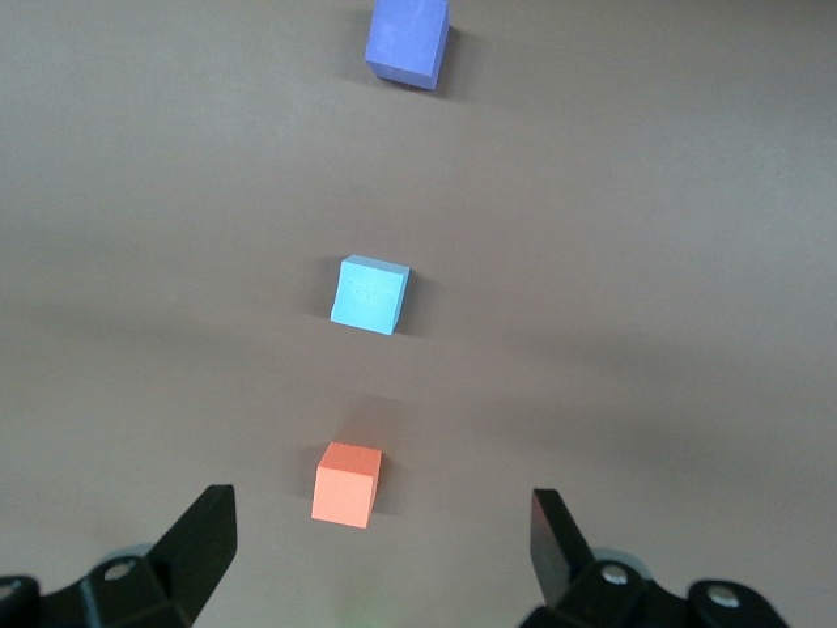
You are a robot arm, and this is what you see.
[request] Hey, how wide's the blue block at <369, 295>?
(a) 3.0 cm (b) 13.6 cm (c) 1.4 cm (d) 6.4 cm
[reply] d
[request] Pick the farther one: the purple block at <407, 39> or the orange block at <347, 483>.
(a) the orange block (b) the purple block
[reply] a
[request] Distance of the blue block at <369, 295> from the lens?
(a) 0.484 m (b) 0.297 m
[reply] a
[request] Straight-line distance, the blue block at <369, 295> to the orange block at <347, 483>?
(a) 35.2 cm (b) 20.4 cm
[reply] b
